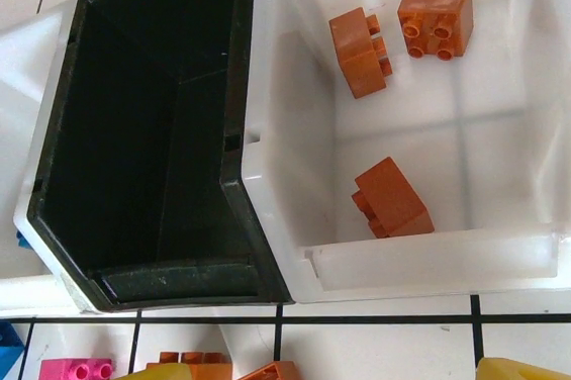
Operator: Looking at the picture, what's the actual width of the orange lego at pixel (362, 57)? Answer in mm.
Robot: roughly 25 millimeters
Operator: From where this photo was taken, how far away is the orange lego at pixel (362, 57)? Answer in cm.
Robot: roughly 20.2 centimeters
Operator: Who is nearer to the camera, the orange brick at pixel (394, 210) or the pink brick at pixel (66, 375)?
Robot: the orange brick
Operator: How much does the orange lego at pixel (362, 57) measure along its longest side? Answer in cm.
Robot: roughly 4.3 centimeters
